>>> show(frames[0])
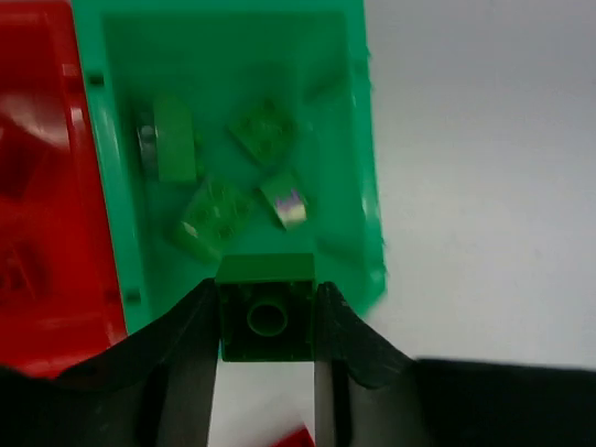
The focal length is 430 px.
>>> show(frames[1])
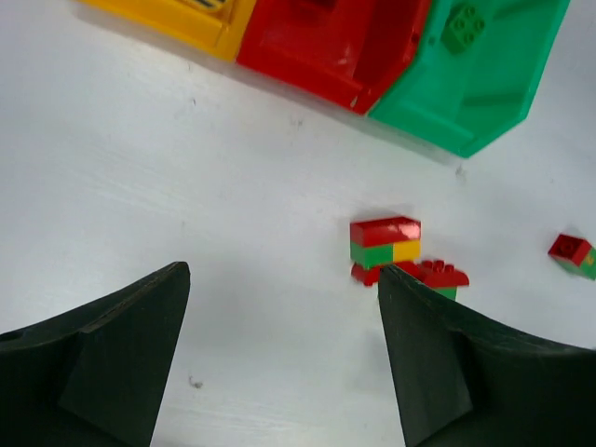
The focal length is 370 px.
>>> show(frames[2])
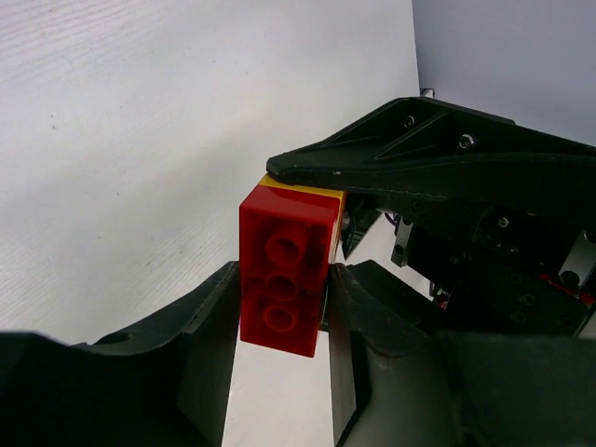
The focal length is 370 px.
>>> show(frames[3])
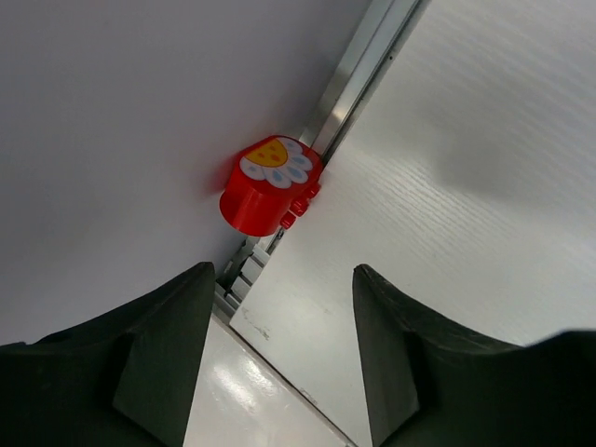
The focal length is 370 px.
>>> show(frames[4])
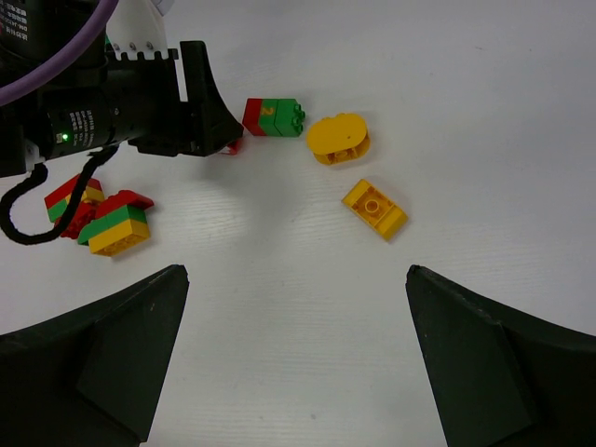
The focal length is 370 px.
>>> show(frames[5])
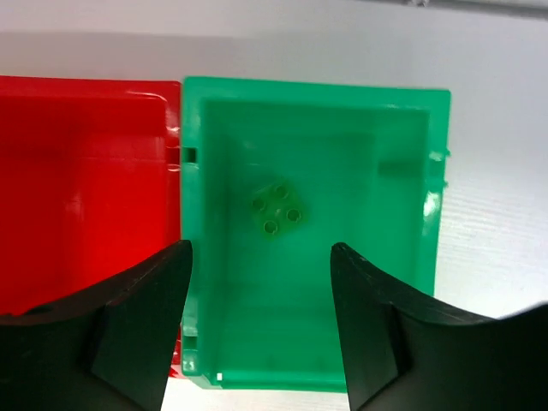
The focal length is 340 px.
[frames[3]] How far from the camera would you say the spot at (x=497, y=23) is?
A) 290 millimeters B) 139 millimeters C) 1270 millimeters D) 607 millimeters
B) 139 millimeters
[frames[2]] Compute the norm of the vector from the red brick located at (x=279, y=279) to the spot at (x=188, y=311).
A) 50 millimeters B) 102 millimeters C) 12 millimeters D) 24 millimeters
A) 50 millimeters
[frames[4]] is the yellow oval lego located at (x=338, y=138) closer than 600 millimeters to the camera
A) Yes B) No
A) Yes
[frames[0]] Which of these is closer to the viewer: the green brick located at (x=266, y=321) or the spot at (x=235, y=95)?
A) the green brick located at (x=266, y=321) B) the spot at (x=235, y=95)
A) the green brick located at (x=266, y=321)
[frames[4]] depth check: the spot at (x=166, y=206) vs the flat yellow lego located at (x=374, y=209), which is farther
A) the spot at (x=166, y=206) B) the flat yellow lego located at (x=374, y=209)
A) the spot at (x=166, y=206)
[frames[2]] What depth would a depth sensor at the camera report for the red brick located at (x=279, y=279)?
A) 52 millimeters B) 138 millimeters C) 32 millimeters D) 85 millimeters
B) 138 millimeters
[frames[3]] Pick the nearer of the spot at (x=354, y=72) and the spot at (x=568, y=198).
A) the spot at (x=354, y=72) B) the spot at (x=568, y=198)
B) the spot at (x=568, y=198)
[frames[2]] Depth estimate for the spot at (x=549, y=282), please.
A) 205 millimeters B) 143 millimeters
B) 143 millimeters
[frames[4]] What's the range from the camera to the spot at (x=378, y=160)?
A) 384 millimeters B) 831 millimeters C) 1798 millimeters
A) 384 millimeters
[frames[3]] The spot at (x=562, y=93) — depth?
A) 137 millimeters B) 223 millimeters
A) 137 millimeters
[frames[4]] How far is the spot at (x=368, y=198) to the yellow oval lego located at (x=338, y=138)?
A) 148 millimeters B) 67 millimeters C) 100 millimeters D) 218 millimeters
B) 67 millimeters
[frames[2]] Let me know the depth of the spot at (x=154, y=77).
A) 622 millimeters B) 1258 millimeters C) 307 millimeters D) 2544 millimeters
C) 307 millimeters
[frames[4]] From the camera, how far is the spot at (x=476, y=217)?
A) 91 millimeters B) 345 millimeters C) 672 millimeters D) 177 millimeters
B) 345 millimeters
